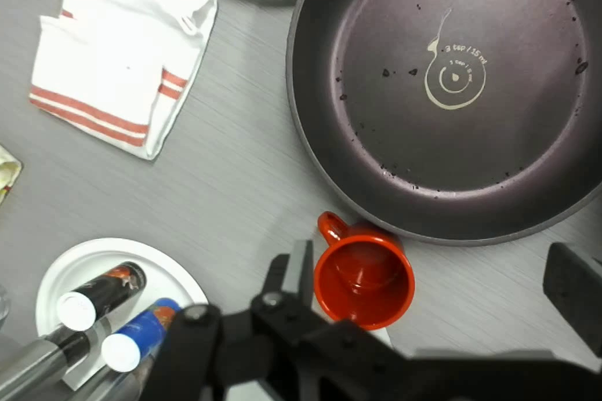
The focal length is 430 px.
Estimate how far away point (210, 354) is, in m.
0.093
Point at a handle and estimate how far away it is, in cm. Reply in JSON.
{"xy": [327, 218], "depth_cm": 39.6}
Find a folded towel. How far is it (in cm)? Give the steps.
Location: (109, 87)
Opposite edges: (39, 33), (192, 84)
Size in pixels = sqrt((192 - 39)^2 + (84 - 33)^2) = 161 px
True size ≈ 15.7 cm
Depth = focal length * true size / size in pixels = 430 * 15.7 / 161 = 41.9 cm
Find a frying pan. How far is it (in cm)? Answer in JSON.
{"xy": [481, 133], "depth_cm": 41.5}
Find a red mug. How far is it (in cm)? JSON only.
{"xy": [363, 283], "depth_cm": 44.8}
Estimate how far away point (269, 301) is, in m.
0.113
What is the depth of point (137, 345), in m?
0.412
